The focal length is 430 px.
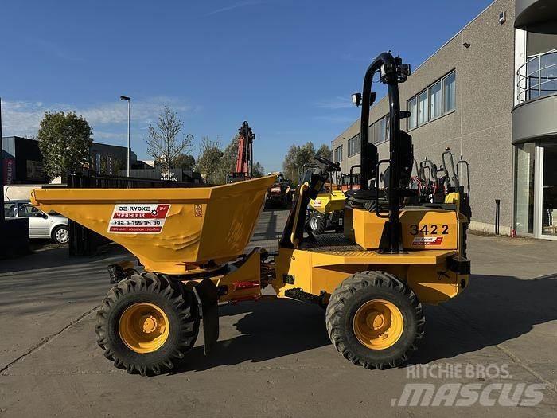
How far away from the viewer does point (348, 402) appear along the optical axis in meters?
3.56

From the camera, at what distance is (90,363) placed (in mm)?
4375

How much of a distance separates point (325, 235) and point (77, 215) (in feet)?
10.6

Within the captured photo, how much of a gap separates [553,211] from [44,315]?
14.6 metres

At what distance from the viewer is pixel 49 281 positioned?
8.39 m

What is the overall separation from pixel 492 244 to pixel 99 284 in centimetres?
1132

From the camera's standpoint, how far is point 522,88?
1454 centimetres

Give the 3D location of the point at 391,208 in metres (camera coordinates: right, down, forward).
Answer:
(1.16, -0.01, 4.39)

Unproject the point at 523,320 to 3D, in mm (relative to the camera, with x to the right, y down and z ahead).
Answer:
(3285, 1496, 5730)

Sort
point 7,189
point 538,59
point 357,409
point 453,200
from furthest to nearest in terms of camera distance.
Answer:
1. point 7,189
2. point 538,59
3. point 453,200
4. point 357,409

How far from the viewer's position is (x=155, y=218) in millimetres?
4258

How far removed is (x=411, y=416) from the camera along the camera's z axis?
11.0 ft

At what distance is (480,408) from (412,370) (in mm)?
764

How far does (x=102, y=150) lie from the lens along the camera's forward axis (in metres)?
59.3

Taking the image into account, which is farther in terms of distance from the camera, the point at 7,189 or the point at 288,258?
the point at 7,189

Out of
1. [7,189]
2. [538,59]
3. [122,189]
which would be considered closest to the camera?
[122,189]

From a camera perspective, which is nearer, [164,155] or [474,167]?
[474,167]

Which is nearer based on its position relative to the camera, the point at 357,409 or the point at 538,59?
the point at 357,409

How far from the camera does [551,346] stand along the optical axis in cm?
476

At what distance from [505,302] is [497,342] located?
195cm

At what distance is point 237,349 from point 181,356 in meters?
0.77

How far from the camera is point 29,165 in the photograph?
4578 centimetres

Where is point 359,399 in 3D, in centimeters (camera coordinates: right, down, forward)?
(68, 161, 361)
